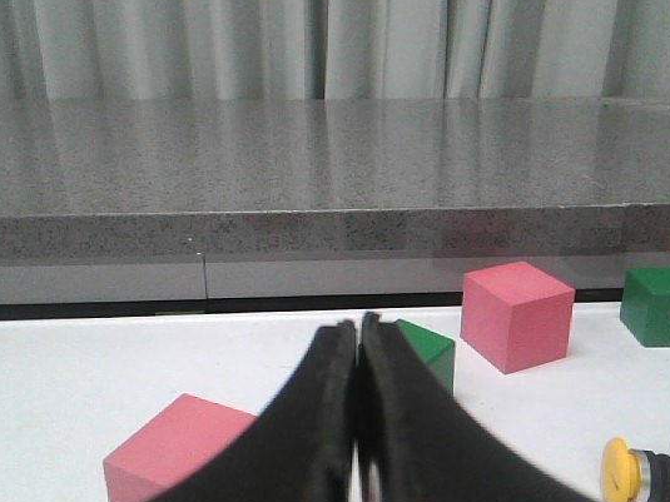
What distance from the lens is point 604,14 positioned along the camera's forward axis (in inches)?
42.03

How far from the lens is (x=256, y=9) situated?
108.6 centimetres

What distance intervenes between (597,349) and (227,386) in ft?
0.972

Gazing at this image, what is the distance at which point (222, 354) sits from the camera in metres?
0.507

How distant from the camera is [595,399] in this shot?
44.3 cm

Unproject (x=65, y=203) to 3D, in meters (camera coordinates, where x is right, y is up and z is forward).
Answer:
(-0.239, 0.043, 0.558)

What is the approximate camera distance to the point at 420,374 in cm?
9.8

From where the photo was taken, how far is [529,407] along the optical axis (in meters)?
0.437

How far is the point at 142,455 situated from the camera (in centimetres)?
31.2

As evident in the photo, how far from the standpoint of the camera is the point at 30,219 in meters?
0.528

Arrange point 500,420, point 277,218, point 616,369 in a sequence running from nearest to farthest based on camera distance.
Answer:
point 500,420 → point 616,369 → point 277,218

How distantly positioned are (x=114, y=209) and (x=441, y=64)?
0.735 meters

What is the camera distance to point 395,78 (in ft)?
3.654

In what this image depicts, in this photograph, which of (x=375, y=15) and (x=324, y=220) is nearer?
(x=324, y=220)

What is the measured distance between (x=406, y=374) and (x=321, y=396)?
0.015m

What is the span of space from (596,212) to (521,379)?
0.565 feet

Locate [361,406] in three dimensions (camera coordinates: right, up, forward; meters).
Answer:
(0.005, -0.028, 0.112)

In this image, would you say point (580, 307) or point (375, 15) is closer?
point (580, 307)

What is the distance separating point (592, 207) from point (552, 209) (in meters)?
0.035

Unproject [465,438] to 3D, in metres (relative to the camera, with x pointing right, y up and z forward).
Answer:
(0.016, -0.023, 0.077)

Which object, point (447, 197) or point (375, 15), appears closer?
point (447, 197)

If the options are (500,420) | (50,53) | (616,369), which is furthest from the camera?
(50,53)

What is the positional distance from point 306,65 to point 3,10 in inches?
20.89
